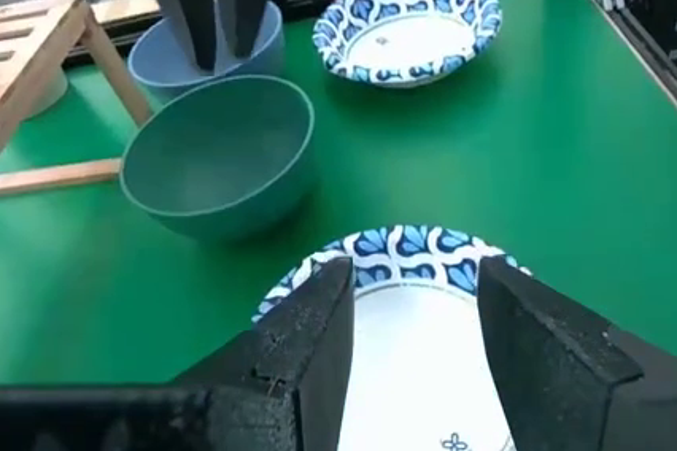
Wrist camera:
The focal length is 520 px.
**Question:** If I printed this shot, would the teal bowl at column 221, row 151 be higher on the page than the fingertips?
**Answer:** Yes.

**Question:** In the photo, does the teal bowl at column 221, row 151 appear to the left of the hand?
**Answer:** yes

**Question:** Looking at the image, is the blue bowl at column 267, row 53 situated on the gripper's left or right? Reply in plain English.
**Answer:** Aligning the TCP with the blue bowl at column 267, row 53 requires a shift to the left.

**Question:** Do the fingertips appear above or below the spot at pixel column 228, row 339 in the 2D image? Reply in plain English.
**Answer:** In the 2D image, the fingertips are above the spot at pixel column 228, row 339.

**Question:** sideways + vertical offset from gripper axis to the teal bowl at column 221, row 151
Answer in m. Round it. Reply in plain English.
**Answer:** The alignment correction needed for the teal bowl at column 221, row 151 in the tool frame is 0.14 meters to the left and 0.07 meters down.

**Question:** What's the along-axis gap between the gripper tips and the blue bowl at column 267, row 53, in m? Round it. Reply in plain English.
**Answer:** Counting only the direction the gripper points, the blue bowl at column 267, row 53 is ahead of the jaw tips by 0.38 meters.

